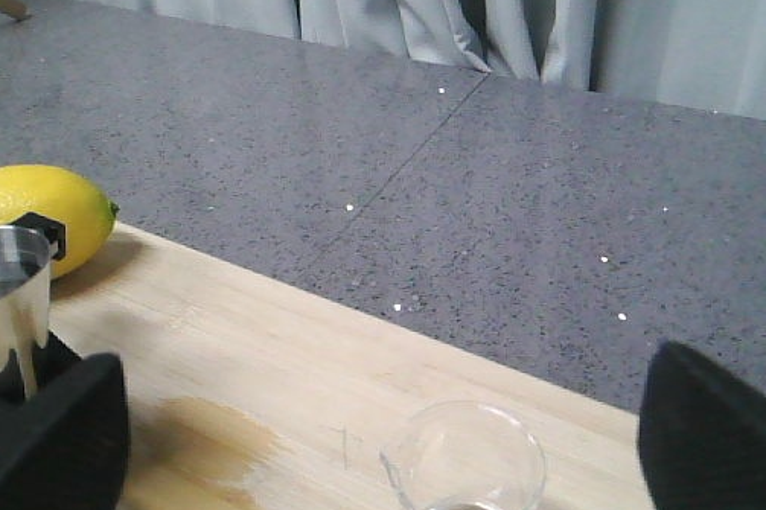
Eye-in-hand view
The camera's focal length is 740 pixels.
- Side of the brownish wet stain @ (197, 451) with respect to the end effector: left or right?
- Left
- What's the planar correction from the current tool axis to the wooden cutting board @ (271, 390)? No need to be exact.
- Left by 5 cm, down by 13 cm
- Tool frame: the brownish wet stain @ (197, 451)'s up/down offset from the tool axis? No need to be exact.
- Down by 14 cm
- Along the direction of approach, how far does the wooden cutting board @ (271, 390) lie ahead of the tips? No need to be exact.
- 19 cm
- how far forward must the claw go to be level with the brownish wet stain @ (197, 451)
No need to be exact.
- 16 cm
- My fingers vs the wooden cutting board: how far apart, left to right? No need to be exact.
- Left by 5 cm
